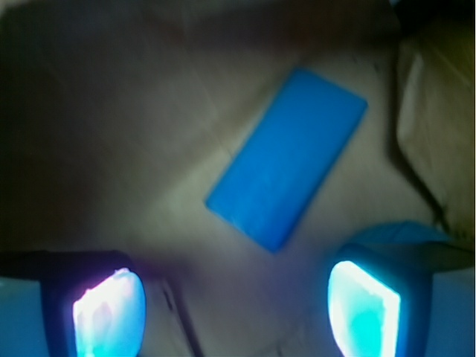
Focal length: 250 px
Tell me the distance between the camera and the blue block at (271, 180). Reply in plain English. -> The blue block at (271, 180) appears at a camera distance of 8.5 cm.
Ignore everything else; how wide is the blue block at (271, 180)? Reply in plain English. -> The blue block at (271, 180) is roughly 2.9 cm across.
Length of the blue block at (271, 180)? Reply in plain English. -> The physical length of the blue block at (271, 180) comes to roughly 6.2 cm.
